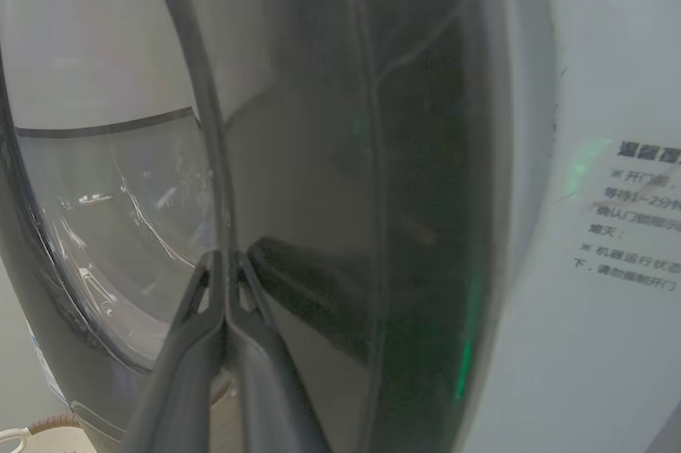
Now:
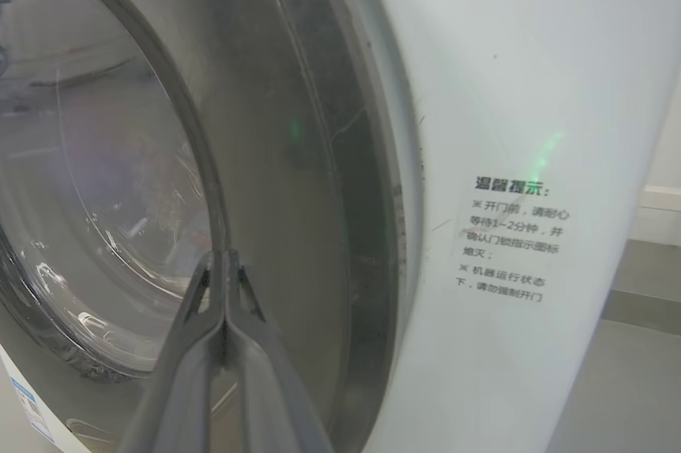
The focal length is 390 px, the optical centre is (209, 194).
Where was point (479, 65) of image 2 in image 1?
[644, 9]
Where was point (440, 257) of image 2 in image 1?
[558, 234]
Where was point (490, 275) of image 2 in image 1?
[617, 258]
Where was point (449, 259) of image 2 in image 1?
[570, 236]
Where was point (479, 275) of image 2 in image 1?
[603, 256]
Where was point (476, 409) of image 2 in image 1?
[570, 407]
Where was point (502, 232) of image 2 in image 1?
[642, 208]
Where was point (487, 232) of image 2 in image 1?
[622, 207]
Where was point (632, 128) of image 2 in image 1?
out of view
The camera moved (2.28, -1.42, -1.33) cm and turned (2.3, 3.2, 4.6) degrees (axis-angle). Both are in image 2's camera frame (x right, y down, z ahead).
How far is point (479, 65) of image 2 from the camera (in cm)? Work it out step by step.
Same point in image 1: (644, 9)
Lens distortion: too large to triangulate
Depth ≈ 11.9 cm
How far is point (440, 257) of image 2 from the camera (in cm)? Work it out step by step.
Same point in image 1: (558, 234)
Lens distortion: too large to triangulate
Depth ≈ 14.4 cm
